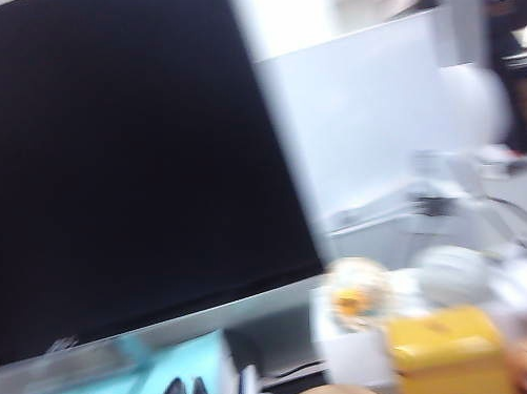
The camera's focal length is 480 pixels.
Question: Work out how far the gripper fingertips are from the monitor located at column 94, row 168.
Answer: Approximately 34.5cm.

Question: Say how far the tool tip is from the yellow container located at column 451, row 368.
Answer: Approximately 33.5cm.

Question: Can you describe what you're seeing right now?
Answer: I see a blurry, tilted view of a large black screen on the left, with a white panel behind it and a yellow object among pale, cluttered items at the lower right.

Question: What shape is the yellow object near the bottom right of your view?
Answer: Boxy, with rounded edges

